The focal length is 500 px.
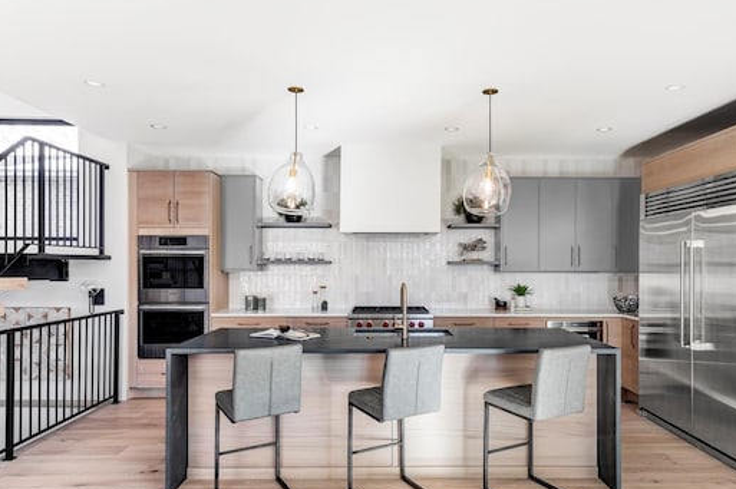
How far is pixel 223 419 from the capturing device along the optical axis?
10.4 ft

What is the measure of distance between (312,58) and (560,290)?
154 inches

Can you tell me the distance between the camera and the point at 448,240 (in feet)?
18.2

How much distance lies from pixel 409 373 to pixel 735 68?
8.87 feet

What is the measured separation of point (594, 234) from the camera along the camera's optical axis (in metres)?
5.23

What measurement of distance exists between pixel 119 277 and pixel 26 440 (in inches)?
69.5

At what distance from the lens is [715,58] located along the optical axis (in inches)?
112

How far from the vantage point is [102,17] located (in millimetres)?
2512

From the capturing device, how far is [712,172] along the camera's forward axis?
136 inches

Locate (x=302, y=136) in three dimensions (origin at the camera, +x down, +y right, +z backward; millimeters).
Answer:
(-1013, -618, -4769)

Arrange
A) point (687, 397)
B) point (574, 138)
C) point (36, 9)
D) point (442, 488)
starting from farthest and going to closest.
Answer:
1. point (574, 138)
2. point (687, 397)
3. point (442, 488)
4. point (36, 9)

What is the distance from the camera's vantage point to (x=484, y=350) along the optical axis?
9.27 ft

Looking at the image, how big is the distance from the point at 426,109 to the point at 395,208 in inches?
53.6

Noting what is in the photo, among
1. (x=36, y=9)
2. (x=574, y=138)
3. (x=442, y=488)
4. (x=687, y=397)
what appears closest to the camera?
(x=36, y=9)

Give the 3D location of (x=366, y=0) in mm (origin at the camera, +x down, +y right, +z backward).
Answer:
(-1102, -3, -2292)

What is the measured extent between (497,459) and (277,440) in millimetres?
1383

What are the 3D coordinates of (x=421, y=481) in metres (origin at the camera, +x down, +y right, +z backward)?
(1.47, 0.33, -3.02)

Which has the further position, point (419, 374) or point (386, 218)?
point (386, 218)

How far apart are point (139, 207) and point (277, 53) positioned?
290 cm

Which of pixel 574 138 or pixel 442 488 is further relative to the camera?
pixel 574 138

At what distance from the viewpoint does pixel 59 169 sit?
514 centimetres

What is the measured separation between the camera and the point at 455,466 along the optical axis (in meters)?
3.09
